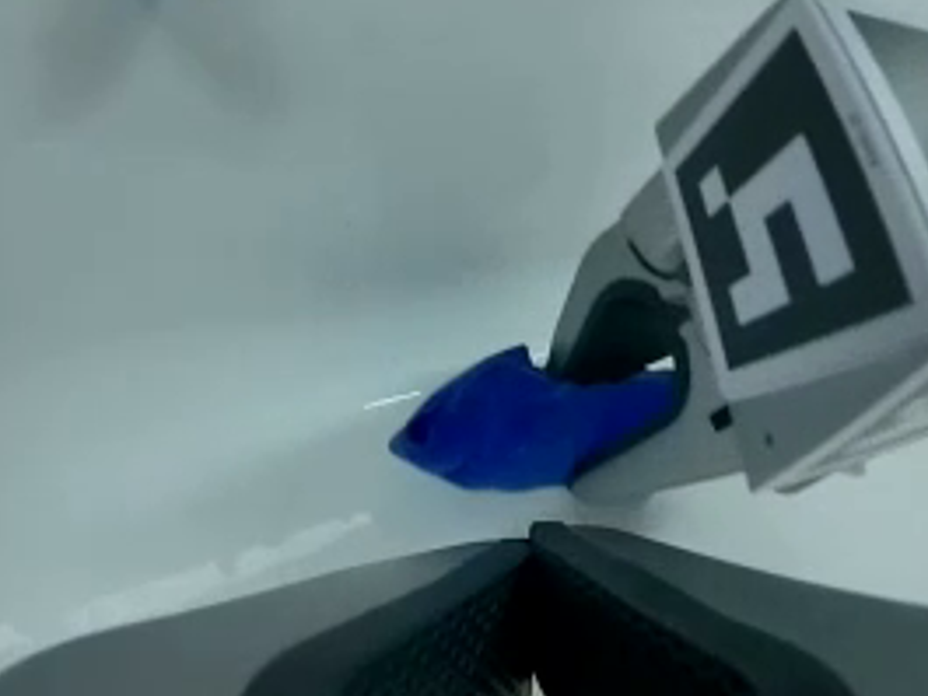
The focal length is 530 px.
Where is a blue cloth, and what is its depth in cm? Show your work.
Location: (506, 428)
Edge pixels: (534, 365), (534, 487)
Size in the image = 487 - 365 = 122 px
Actual size ≈ 4.8 cm
Depth = focal length × actual size / size in the image = 530 × 4.8 / 122 = 20.9 cm
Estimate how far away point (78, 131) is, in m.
0.121
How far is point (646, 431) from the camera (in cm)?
18.2
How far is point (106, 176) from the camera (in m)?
0.132
